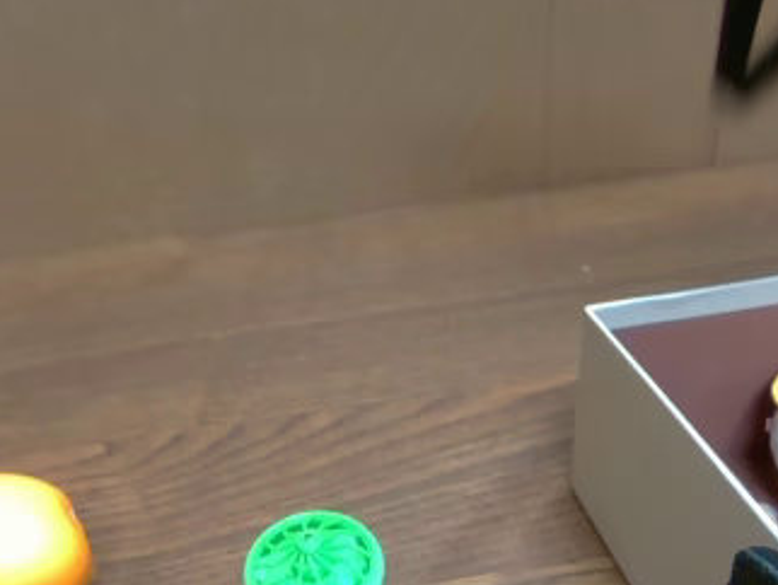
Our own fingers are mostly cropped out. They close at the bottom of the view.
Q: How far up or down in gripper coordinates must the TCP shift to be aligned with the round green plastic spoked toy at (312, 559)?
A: down: 14.1 centimetres
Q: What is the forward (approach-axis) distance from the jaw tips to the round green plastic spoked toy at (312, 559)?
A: 14.5 centimetres
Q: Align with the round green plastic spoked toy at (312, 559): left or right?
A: left
